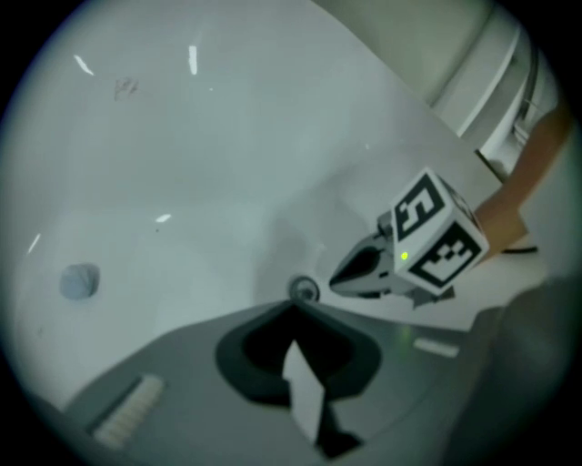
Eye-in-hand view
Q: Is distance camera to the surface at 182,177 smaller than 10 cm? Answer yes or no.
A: no
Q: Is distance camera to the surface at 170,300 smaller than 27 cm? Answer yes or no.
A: yes
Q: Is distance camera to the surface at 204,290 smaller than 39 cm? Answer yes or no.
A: yes
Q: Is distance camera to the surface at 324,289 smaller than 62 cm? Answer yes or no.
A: yes
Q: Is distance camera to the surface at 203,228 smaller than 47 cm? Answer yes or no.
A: yes
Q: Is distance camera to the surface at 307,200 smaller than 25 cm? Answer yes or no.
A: no
